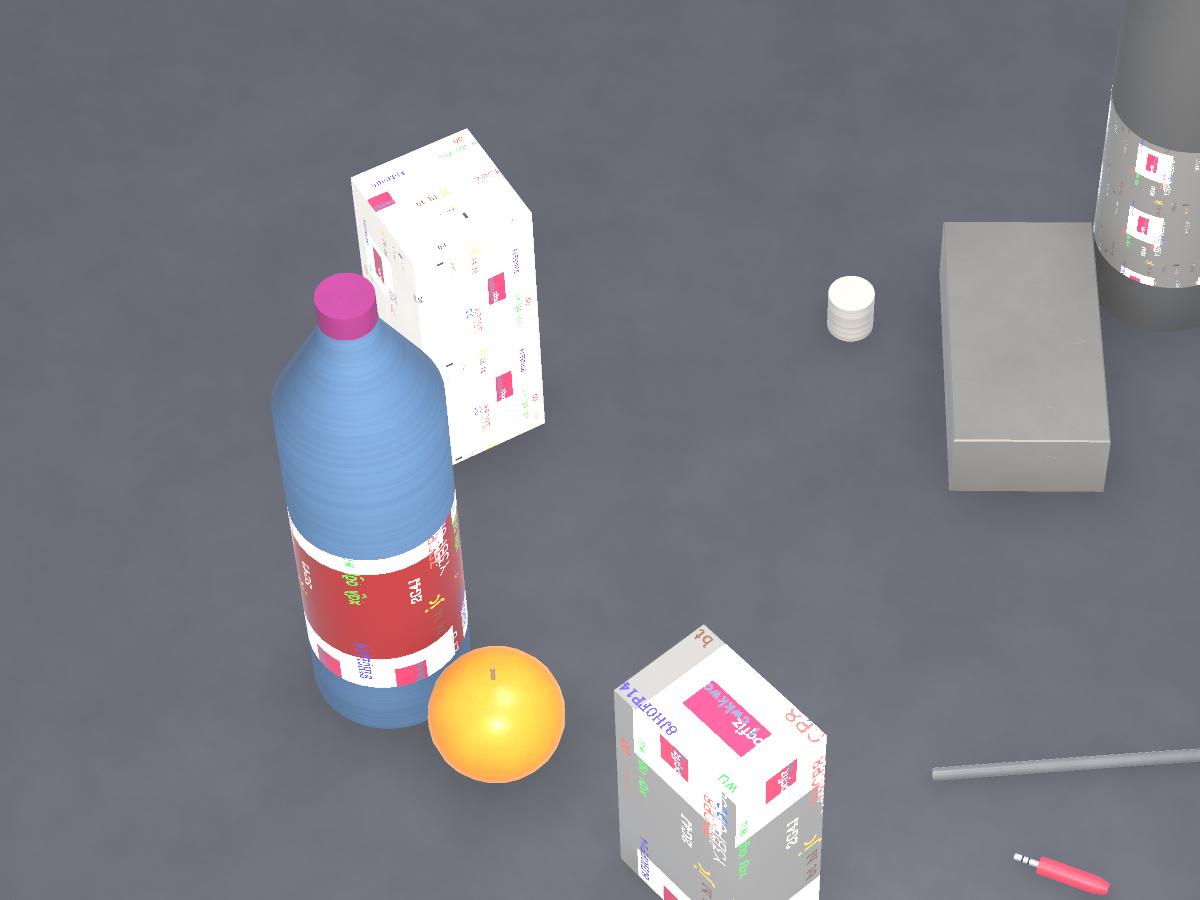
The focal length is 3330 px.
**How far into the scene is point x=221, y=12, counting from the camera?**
approx. 2.19 m

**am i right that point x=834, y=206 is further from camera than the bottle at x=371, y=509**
yes

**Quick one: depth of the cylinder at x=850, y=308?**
approx. 1.97 m

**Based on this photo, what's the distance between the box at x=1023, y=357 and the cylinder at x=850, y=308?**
approx. 0.11 m

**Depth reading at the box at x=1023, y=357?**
approx. 1.92 m

